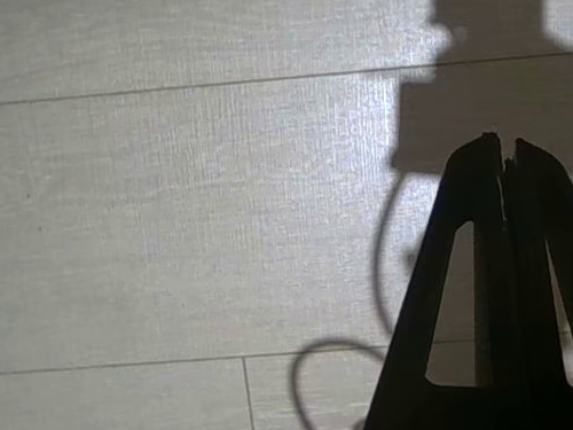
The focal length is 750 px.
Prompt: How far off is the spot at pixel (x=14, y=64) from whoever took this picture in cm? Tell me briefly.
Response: Somewhere near 57.2 centimetres.

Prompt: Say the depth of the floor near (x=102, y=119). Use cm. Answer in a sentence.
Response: I'd estimate 56.5 centimetres.

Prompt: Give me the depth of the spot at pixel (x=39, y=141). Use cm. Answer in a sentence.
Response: I'd say 57.9 centimetres.

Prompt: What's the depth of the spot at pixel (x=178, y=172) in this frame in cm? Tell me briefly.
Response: 56.1 centimetres from the camera.

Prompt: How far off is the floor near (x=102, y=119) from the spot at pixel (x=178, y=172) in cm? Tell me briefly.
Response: ~6.5 centimetres

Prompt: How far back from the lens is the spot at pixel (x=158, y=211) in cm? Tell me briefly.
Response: Somewhere near 57.0 centimetres.

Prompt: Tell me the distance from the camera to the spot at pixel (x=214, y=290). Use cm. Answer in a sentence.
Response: Its depth is about 57.2 centimetres.

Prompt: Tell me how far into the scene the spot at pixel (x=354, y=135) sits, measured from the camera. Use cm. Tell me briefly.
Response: About 52.7 centimetres.

